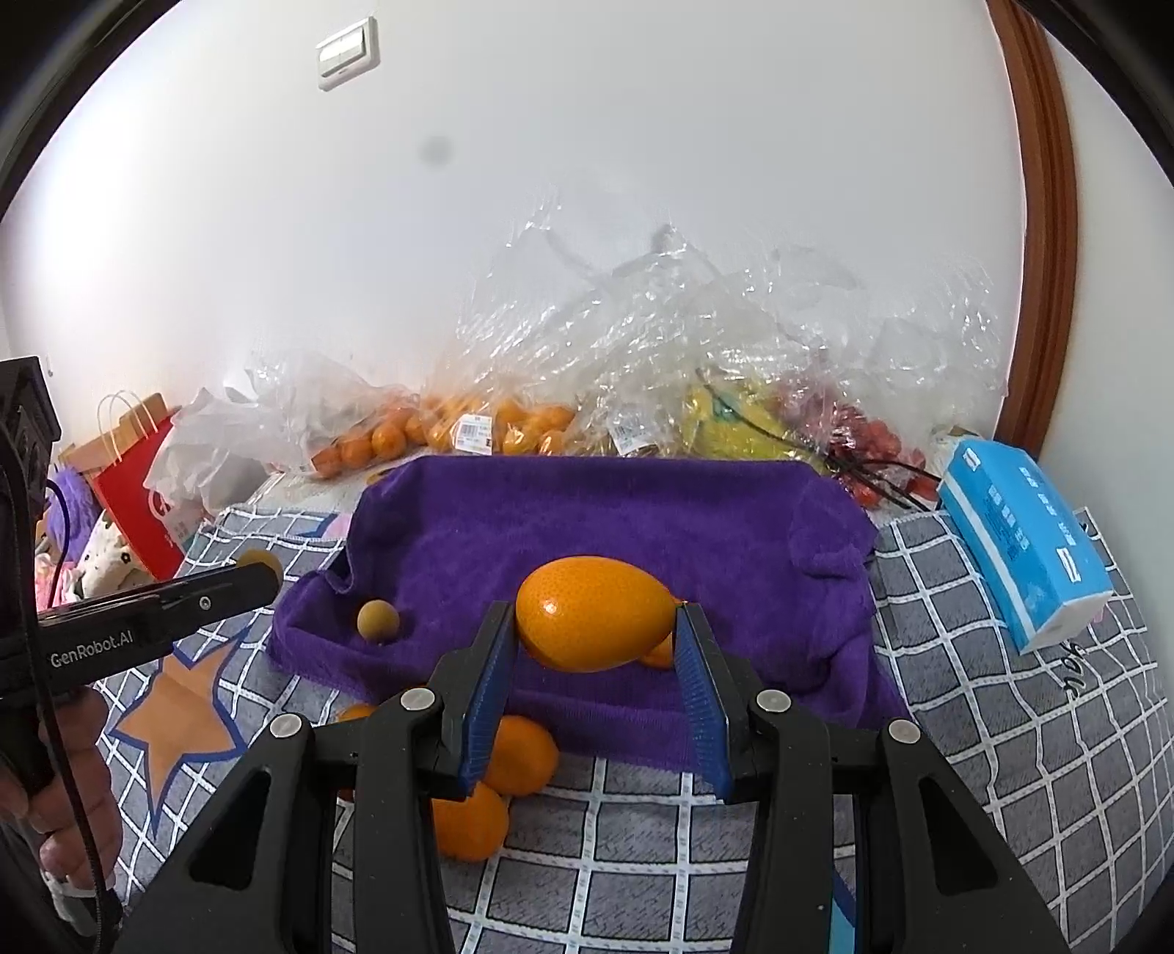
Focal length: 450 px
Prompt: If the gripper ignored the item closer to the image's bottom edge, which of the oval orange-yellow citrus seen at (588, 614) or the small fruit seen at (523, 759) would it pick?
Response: the oval orange-yellow citrus

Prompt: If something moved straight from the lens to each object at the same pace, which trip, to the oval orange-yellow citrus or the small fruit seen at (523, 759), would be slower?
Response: the small fruit

